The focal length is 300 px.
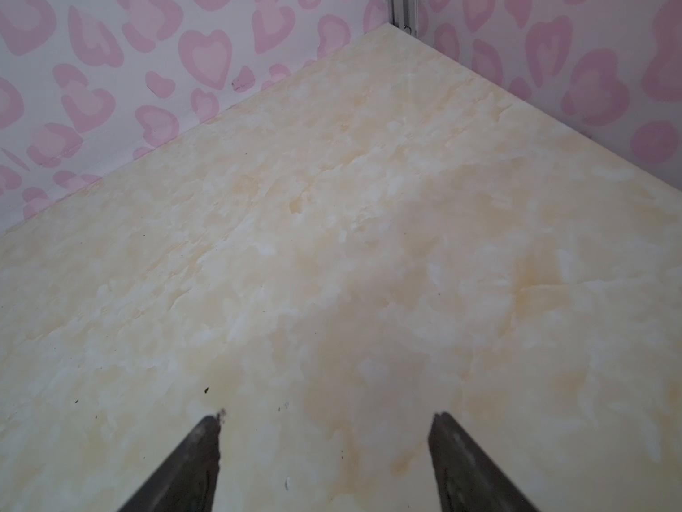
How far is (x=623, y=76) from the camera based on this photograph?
279 mm

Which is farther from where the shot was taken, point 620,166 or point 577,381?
point 620,166

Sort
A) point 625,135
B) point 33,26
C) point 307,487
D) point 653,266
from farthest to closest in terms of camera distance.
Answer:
point 33,26 > point 625,135 > point 653,266 > point 307,487

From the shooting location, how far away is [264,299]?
0.252 metres

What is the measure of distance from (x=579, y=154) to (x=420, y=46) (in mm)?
247

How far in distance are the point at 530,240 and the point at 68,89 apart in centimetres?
55.6

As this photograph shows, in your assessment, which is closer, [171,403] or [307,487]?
[307,487]

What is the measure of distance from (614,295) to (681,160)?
0.165m

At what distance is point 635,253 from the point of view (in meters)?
0.207

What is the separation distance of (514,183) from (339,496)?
0.814ft

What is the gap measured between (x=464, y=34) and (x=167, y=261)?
18.01 inches

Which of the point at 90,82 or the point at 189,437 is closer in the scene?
the point at 189,437

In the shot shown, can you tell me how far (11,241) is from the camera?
1.307 ft

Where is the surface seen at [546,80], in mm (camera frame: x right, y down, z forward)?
(220, -177, 342)

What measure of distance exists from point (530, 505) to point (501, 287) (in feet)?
0.555

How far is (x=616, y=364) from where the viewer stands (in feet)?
0.583

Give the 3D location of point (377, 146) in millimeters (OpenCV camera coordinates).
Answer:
(37, -108, 320)

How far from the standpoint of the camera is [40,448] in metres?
0.226

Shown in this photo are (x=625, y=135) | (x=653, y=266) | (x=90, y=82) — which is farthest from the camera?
(x=90, y=82)

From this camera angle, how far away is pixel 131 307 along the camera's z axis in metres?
0.282

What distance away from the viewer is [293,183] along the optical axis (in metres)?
0.321

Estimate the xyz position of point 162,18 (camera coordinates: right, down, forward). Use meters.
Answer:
(-0.230, -0.285, 0.375)

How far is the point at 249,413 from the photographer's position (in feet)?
0.674
